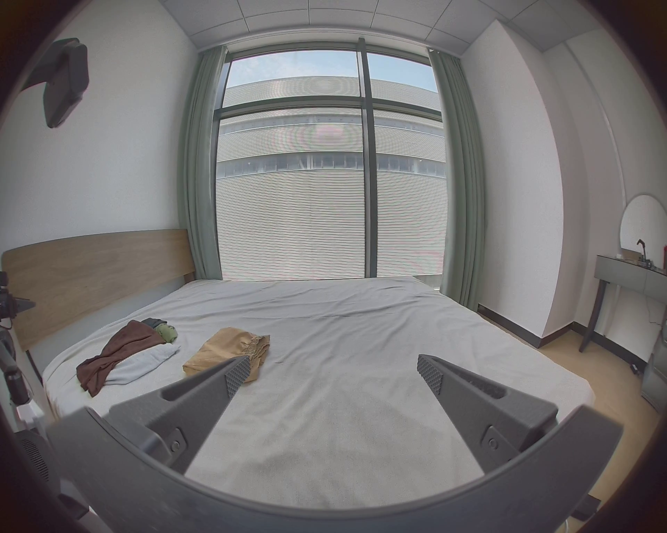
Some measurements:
Would the spot at pixel (212, 256) be farther from the viewpoint than the spot at pixel (381, 400)? Answer: yes
How far does the camera sit from the spot at pixel (432, 244)? Answer: Depth: 4.9 feet.
Give the depth of the spot at pixel (315, 240) relative to the camera. Answer: Close to 5.1 feet.
What's the camera depth reading for the spot at pixel (218, 211)? Answer: 4.8 feet, roughly.
Need depth of the spot at pixel (305, 200) from the camera. Answer: Close to 4.9 feet.
How far is it from the spot at pixel (305, 200) over to the spot at pixel (432, 244)? Answer: That's roughly 3.9 feet.
Please give distance of the spot at pixel (218, 211) from the spot at pixel (466, 291). Answer: approx 7.9 feet
Find the distance between the spot at pixel (381, 400) and the spot at pixel (315, 240). Answer: I'd say 4.4 feet.
